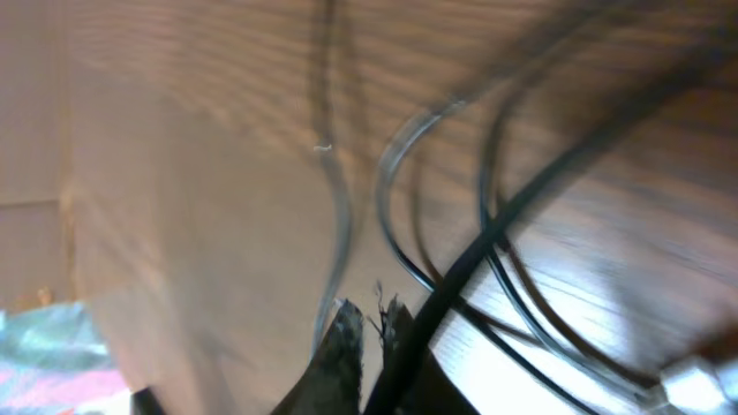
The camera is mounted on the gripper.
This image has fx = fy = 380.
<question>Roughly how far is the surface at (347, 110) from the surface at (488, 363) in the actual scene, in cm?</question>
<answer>14.4 cm</answer>
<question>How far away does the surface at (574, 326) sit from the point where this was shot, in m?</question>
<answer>0.142 m</answer>
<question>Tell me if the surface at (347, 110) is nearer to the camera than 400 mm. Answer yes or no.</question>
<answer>Yes</answer>
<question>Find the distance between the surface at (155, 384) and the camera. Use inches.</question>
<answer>18.8 in</answer>
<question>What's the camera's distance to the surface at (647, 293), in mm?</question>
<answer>126 mm</answer>
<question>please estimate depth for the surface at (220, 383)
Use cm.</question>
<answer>35.0 cm</answer>
